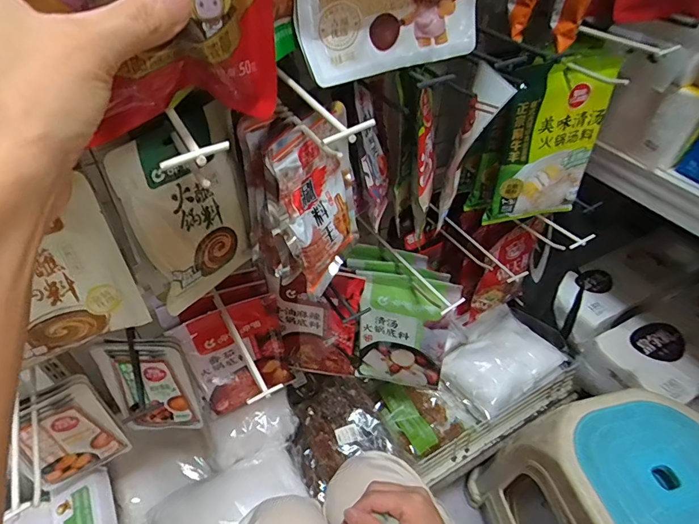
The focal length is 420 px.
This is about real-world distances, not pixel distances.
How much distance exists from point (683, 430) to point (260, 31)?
764 mm

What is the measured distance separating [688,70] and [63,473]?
107.3 centimetres

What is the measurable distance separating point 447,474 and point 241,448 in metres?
0.38

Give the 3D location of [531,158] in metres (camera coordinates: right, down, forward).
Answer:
(0.250, -0.142, 0.577)

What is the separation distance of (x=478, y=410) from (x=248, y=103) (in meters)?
0.75

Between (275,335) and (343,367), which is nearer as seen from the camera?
(275,335)

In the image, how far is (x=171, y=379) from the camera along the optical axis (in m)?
0.57

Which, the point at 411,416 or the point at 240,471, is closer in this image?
the point at 240,471

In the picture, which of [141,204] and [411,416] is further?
[411,416]

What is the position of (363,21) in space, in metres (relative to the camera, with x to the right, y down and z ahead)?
(0.012, -0.192, 0.337)

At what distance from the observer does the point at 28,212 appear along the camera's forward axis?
0.541 feet

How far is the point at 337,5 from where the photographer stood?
0.32 m

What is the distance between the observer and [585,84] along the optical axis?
510mm

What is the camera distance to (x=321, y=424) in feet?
2.52

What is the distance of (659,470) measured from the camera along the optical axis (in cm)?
60.0

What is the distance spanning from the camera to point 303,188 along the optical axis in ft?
1.32

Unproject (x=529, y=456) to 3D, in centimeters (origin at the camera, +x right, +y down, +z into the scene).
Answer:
(29.0, 31.2, 67.6)

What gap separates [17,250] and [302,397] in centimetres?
73.8

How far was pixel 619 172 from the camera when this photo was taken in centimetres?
73.1

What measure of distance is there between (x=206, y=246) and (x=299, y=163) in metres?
0.13

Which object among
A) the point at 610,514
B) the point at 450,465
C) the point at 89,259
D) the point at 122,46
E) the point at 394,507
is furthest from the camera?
the point at 450,465

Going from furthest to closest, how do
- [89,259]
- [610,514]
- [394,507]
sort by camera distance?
[610,514] > [394,507] > [89,259]

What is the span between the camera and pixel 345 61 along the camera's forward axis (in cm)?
35.4
